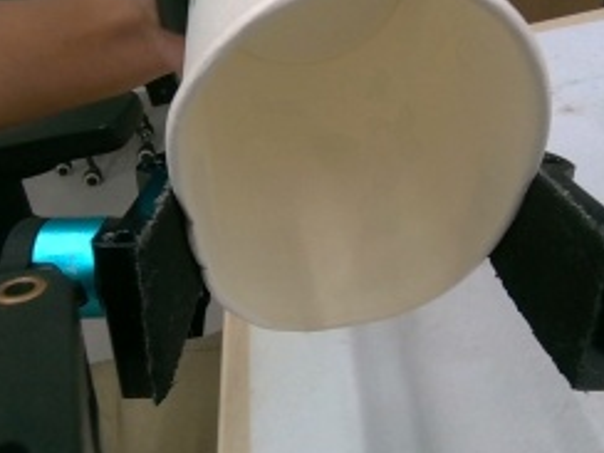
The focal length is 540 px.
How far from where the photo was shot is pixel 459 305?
0.847ft

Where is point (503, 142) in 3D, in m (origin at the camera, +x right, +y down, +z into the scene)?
(0.036, -0.015, 0.095)

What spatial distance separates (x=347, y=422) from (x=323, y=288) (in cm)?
12.8

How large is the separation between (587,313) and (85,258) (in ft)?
0.248

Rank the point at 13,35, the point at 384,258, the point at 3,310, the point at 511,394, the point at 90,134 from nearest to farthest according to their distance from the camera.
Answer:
the point at 3,310, the point at 384,258, the point at 511,394, the point at 13,35, the point at 90,134

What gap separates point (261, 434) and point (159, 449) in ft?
0.517

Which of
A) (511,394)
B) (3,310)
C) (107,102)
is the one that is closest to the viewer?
(3,310)

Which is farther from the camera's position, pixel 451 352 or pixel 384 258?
pixel 451 352

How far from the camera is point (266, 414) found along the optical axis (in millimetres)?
230

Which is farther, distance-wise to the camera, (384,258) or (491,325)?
(491,325)

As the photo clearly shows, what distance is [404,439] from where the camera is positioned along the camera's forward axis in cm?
20.8

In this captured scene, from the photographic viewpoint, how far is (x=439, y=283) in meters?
0.107

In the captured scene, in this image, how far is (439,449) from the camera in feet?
0.661

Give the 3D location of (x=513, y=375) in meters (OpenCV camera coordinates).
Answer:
(0.087, 0.061, 0.221)

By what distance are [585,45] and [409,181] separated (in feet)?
1.535

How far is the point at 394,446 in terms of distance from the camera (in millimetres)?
206

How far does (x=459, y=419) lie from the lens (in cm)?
21.0

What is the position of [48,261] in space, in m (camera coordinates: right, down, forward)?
(-0.038, 0.005, 0.081)

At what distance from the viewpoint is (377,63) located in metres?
0.131

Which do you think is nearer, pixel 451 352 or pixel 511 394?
pixel 511 394

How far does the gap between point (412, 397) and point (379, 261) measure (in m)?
0.127

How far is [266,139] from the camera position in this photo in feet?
0.415

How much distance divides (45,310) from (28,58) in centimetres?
30.5
